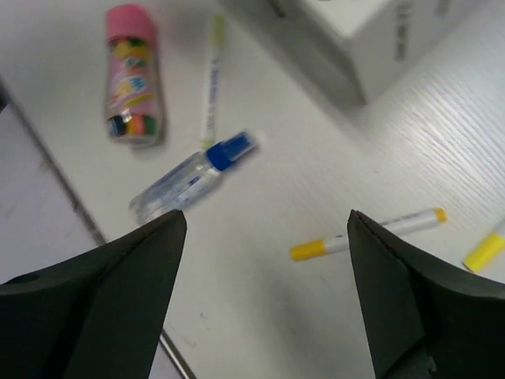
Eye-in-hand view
(1) My fingers vs the thin white pen at [210, 84]: how far apart, left to right? [cm] Count right as positive.
Solution: -6.0
(2) My fingers vs the pink cylinder at [132, 75]: how far apart, left to right? [cm] Positive means right.
Solution: -12.6
(3) My fingers vs the yellow-capped pen at [336, 244]: how far apart, left to right? [cm] Count right as positive.
Solution: +5.0
(4) Suppose you drive the end effector forward by 14 cm. Would you still come up short of the thin white pen at [210, 84]?
Solution: Yep
(5) Approach-axis distance from fingertips to the pink cylinder at [132, 75], please. [cm]
Solution: 18.1
